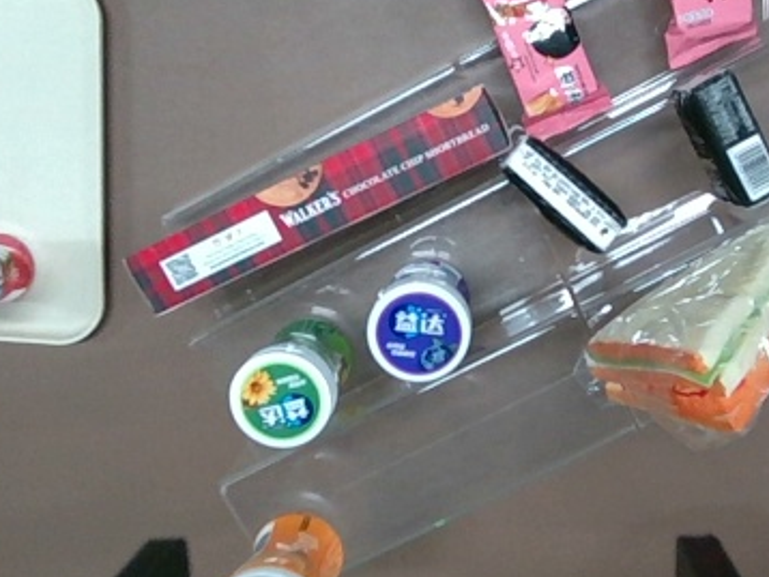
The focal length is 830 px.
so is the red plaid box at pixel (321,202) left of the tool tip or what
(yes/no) Yes.
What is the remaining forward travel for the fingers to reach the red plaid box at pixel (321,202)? 33.7 cm.
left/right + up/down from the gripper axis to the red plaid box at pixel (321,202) Left: 9.3 cm / up: 4.5 cm.
